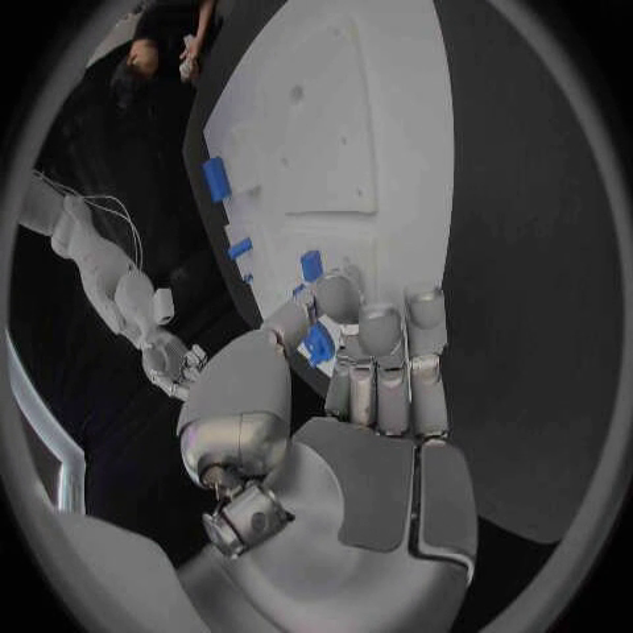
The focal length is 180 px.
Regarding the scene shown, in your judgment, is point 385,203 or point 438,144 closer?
point 438,144

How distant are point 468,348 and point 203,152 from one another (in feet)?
1.682

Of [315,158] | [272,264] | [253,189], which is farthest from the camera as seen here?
[272,264]

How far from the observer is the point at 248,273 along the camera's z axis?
1.104 feet

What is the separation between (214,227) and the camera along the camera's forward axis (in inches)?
17.24

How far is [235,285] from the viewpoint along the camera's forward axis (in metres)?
0.536

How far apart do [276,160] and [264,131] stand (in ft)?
0.110

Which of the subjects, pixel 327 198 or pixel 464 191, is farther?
pixel 327 198

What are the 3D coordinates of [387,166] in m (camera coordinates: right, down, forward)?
(0.046, -0.079, 0.098)

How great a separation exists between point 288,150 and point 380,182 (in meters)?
0.089

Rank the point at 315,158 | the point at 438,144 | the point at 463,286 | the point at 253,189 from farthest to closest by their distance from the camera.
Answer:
the point at 253,189 > the point at 315,158 > the point at 463,286 > the point at 438,144

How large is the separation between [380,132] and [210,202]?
1.491 ft

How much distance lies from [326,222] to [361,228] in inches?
1.46

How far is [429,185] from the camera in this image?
8.6 cm

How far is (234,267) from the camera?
1.496ft

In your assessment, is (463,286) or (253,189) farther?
(253,189)

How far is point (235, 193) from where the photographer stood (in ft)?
0.821

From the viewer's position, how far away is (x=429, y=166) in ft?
0.263

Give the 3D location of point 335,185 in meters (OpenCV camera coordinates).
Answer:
(0.013, -0.080, 0.122)

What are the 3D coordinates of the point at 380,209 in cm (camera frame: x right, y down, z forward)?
(4.5, -6.2, 11.6)

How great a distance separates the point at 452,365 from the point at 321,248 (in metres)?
0.150

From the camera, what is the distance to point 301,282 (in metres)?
0.234

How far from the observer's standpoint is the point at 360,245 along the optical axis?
0.134 metres
